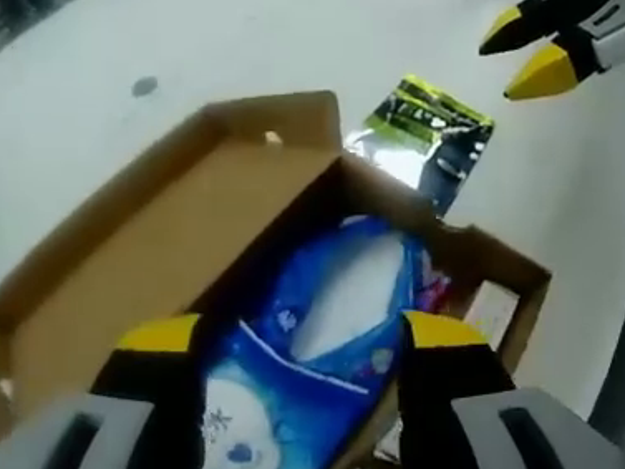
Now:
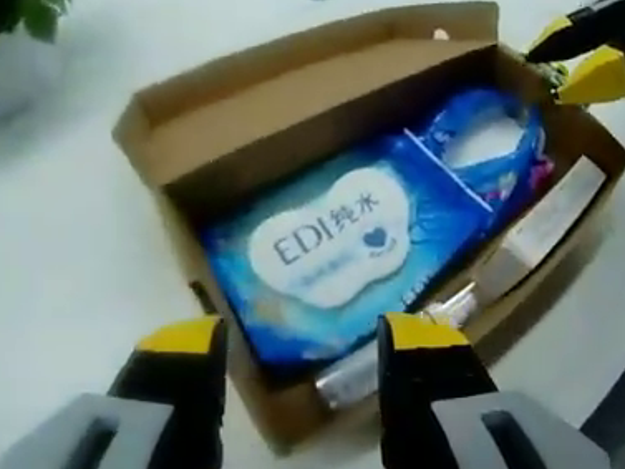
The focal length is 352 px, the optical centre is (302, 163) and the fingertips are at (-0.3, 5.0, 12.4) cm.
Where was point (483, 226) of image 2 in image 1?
[360, 408]
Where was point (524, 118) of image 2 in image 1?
[397, 252]
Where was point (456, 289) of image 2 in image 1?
[347, 468]
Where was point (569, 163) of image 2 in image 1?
[470, 286]
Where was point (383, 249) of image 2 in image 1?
[252, 463]
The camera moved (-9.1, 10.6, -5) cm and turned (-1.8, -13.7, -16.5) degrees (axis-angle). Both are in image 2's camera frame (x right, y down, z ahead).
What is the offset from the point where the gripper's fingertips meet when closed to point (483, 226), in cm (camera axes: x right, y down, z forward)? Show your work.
Match in image 1: (360, 408)
Lens distortion: too large to triangulate
Depth by eye ≈ 21.3 cm
Right of the camera ≈ 12.2 cm
Down from the camera ≈ 4.3 cm
Offset = (right, down, depth) - fingertips = (12.2, 4.3, 21.3) - (-0.3, 5.0, 12.4) = (12.5, -0.7, 8.9) cm
Between the fingers? no
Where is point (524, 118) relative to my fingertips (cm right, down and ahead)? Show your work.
Match in image 1: (397, 252)
Lens distortion: too large to triangulate
Depth by eye ≈ 25.7 cm
Right of the camera ≈ 19.1 cm
Down from the camera ≈ -3.8 cm
Offset = (right, down, depth) - fingertips = (19.1, -3.8, 25.7) - (-0.3, 5.0, 12.4) = (19.4, -8.8, 13.3) cm
Between the fingers? no
